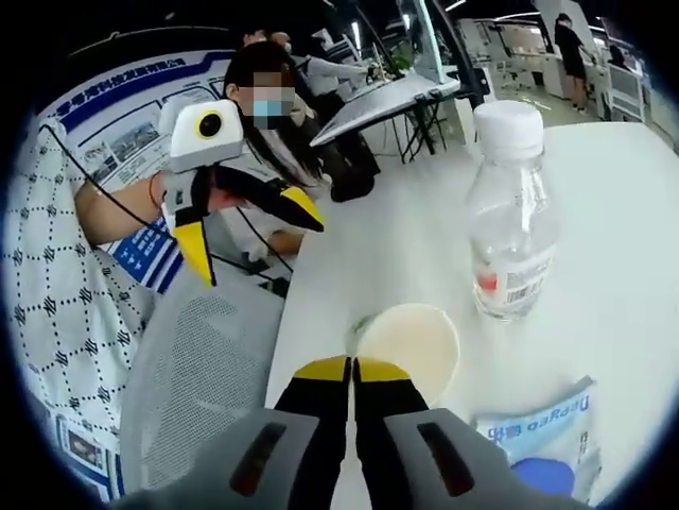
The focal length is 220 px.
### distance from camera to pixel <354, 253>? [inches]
It's 12.9 in away.

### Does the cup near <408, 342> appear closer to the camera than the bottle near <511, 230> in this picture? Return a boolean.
False

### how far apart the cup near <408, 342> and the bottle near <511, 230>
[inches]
I get 3.2 in.

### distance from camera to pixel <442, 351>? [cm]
About 11.8 cm.

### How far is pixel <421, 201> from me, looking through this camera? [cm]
Around 33.0 cm.

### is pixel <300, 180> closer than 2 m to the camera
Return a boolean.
True

